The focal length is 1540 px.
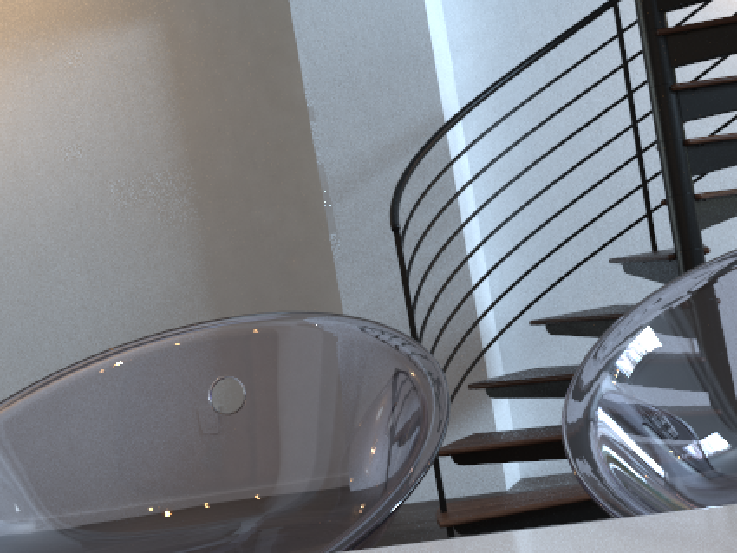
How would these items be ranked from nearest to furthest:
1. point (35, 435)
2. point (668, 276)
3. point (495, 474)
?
point (35, 435)
point (668, 276)
point (495, 474)

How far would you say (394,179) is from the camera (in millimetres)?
6693

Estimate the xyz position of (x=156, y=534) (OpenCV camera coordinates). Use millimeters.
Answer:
(-209, 257, 1537)

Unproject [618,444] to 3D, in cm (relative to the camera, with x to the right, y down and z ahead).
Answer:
(20, 14, 122)

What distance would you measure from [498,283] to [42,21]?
2530 millimetres

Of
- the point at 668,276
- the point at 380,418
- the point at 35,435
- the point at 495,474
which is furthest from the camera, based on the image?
the point at 495,474

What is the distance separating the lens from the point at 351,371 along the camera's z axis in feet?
4.91

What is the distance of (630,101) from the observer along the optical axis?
6126 millimetres

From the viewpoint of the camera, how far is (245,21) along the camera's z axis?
7185 millimetres

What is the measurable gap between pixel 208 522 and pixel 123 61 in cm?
605

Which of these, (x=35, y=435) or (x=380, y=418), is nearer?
(x=380, y=418)

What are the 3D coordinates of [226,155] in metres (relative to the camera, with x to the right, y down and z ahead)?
(-0.65, -0.56, 7.25)

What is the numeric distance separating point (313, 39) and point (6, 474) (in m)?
5.40

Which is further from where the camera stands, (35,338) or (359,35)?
(35,338)

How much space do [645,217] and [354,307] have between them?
139cm

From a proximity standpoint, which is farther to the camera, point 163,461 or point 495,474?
point 495,474

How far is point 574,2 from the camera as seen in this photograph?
6714 millimetres

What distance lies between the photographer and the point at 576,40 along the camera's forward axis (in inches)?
265

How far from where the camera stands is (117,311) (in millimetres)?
7465

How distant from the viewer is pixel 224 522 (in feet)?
5.04

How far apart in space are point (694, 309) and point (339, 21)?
5506 mm

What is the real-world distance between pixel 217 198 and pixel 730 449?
239 inches

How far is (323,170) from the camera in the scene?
679cm
